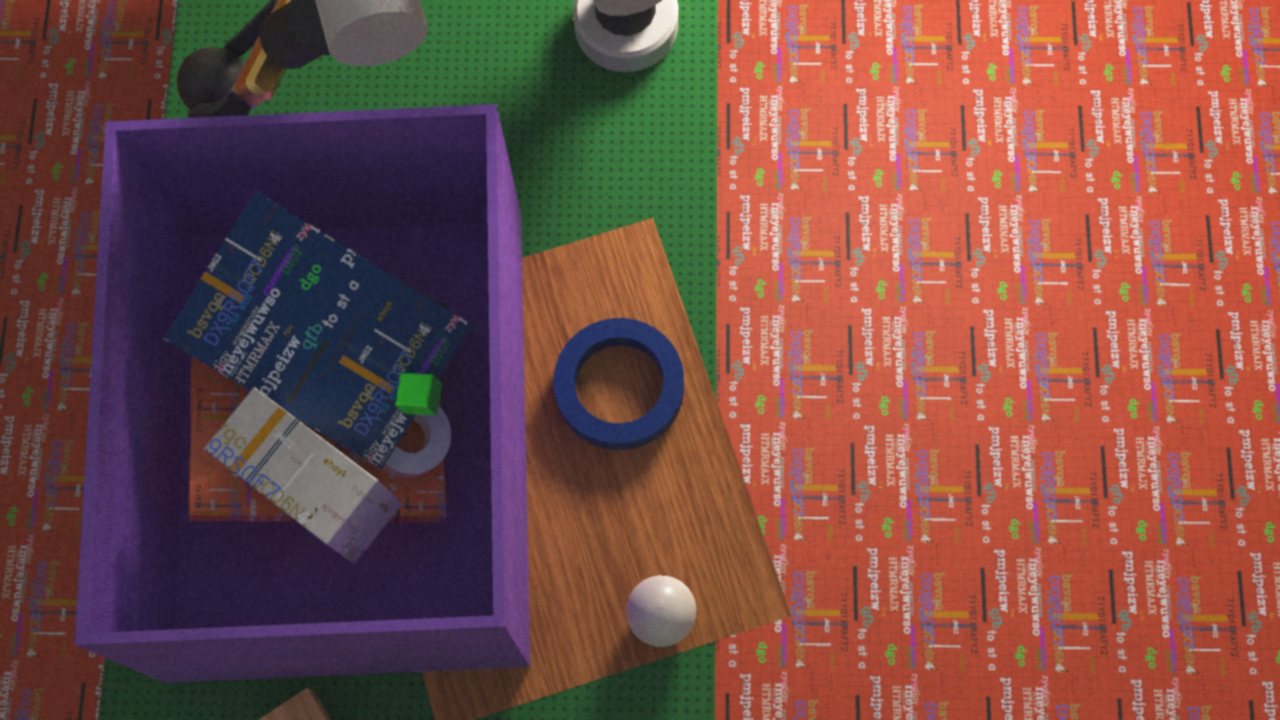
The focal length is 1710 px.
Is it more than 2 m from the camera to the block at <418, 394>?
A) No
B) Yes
A
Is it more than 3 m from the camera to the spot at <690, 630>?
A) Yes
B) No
B
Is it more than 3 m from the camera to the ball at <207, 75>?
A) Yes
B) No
B
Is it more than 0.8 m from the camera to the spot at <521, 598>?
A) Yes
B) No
A
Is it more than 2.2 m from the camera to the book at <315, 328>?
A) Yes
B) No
B
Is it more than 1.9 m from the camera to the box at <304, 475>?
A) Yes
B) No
B
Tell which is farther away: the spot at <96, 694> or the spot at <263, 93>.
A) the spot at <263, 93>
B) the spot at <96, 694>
B
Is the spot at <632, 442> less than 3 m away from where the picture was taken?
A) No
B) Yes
B
